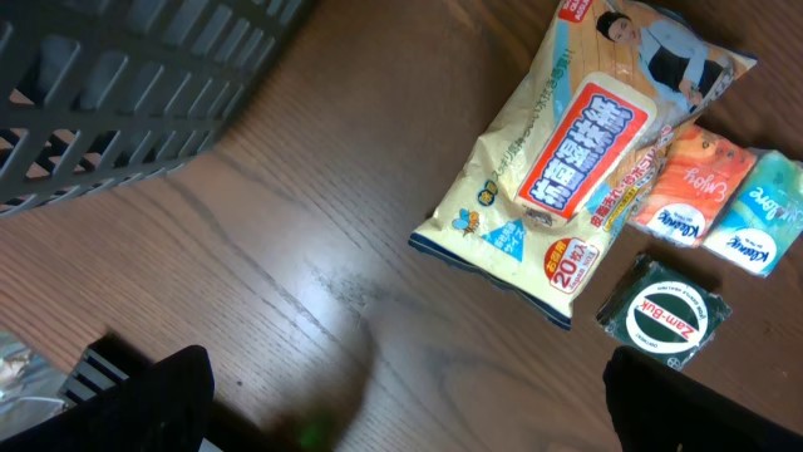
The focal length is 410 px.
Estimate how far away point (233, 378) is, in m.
0.358
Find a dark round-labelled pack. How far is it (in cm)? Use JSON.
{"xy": [661, 314], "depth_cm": 28.8}
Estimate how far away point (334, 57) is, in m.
0.302
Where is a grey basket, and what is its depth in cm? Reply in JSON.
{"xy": [129, 74], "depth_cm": 16.6}
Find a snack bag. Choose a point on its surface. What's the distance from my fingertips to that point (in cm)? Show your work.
Where the fingertips would meet: pixel (400, 371), depth ≈ 9.5 cm
Snack bag: pixel (625, 77), depth ≈ 23.9 cm
Ahead = object depth − fingertip depth = 23.9 − 9.5 = 14.4 cm
Right of the fingertips ≈ 13.2 cm
Down from the fingertips ≈ -12.2 cm
Total distance = √(ahead² + right² + down²) = √(14.4² + 13.2² + (-12.2)²) = 23.0 cm
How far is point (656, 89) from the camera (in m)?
0.238
